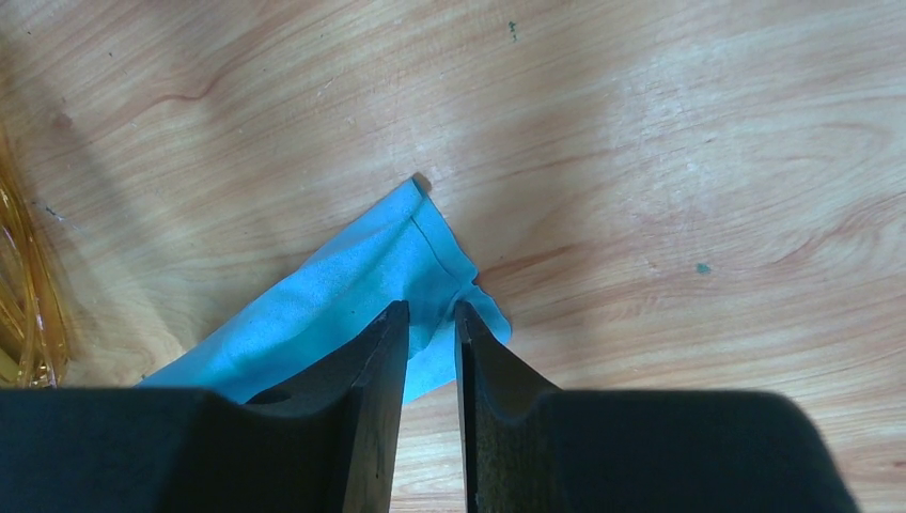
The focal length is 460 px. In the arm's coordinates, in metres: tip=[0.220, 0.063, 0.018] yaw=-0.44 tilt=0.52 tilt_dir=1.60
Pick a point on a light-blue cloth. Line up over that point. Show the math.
Light-blue cloth: at (394, 259)
Spot straight below the gripper: (430, 314)
Error right in the picture ≈ -0.011 m
Error up in the picture ≈ 0.019 m
Picture right, in the arm's axes = (cos(yaw), sin(yaw)) = (cos(-0.44), sin(-0.44)) = (0.905, -0.426)
Picture up, in the arm's axes = (-sin(yaw), cos(yaw)) = (0.426, 0.905)
Move = error right × picture right + error up × picture up = -0.011 × (0.905, -0.426) + 0.019 × (0.426, 0.905) = (-0.002, 0.022) m
New position = tip + move = (0.220, 0.063) + (-0.002, 0.022) = (0.218, 0.085) m
Distance to move = √((-0.002)² + 0.022²) = 0.022 m
Lined up before the move (within 0.02 m)? 0.022 ≥ 0.02, so no
